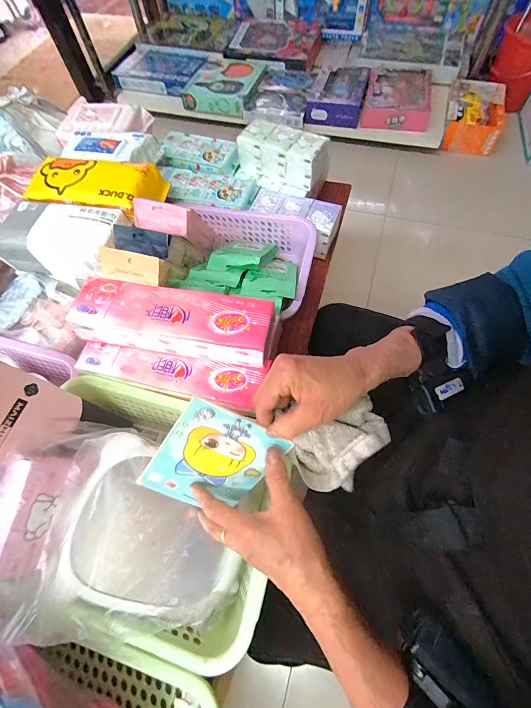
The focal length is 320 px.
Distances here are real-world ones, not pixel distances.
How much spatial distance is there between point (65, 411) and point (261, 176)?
1.838 ft

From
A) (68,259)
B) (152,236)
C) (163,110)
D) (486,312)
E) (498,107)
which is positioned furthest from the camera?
(163,110)

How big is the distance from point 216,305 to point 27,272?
40.5cm

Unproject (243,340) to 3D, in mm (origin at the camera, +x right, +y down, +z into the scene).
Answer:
(-26, -17, 392)

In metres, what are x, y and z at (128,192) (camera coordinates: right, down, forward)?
(-0.225, -0.266, 0.533)

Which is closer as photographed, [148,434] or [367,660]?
[367,660]

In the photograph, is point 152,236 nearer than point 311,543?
No

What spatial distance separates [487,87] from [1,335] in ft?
6.837

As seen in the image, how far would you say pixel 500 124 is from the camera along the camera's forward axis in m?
1.356

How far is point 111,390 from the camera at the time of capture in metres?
0.456

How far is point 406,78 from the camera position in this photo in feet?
5.013

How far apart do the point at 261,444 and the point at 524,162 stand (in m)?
1.734

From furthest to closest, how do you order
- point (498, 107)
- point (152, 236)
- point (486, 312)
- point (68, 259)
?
point (498, 107)
point (68, 259)
point (152, 236)
point (486, 312)

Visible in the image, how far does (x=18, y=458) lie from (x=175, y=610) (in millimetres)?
228

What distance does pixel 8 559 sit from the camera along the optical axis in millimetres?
298

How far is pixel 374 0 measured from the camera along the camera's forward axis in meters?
1.713

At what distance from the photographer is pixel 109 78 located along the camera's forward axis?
1895mm

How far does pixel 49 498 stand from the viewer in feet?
1.086

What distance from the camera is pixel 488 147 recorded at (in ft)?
4.536

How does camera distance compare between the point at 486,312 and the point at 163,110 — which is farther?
the point at 163,110

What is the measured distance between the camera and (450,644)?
257 millimetres

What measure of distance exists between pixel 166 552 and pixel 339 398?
0.262 meters

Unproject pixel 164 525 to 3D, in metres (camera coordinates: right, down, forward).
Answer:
(-0.115, 0.194, 0.368)
